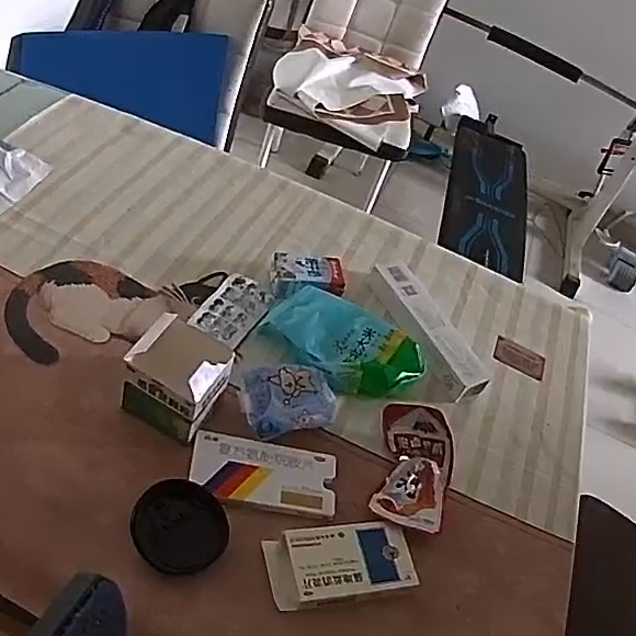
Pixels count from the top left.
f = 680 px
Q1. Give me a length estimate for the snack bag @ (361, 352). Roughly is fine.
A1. Probably 18 centimetres.

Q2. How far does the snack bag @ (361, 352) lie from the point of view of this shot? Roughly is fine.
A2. Estimated at 76 centimetres.

